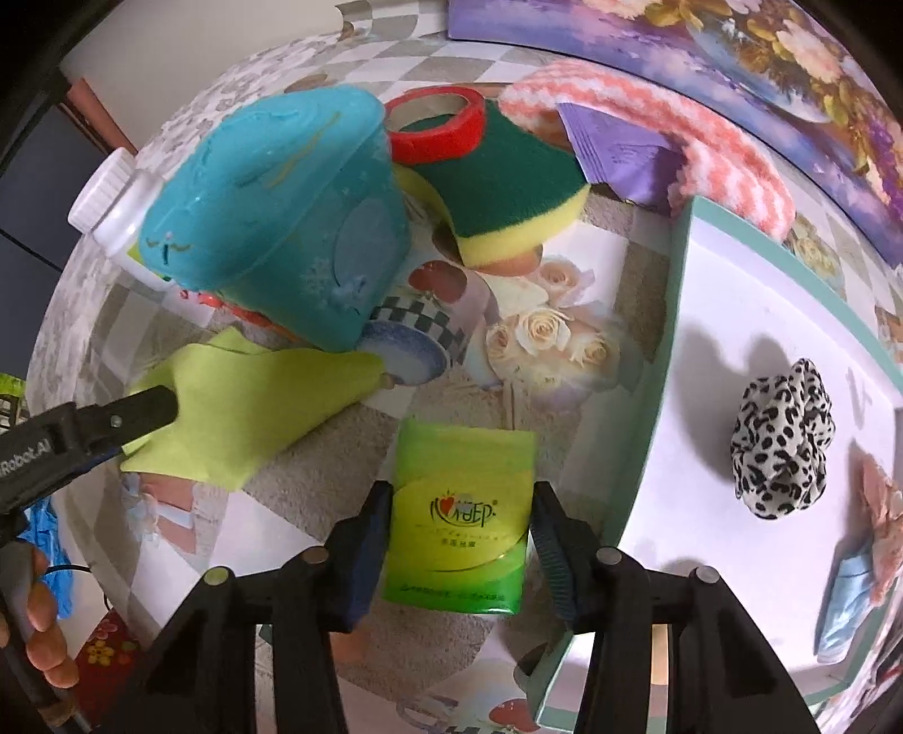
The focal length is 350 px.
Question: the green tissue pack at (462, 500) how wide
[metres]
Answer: My estimate is 0.043 metres.

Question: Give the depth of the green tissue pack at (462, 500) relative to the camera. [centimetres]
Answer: It's roughly 10.3 centimetres from the lens.

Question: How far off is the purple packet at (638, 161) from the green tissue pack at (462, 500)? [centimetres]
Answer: Roughly 16.1 centimetres in a straight line.

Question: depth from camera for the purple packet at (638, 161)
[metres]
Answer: Close to 0.114 metres.

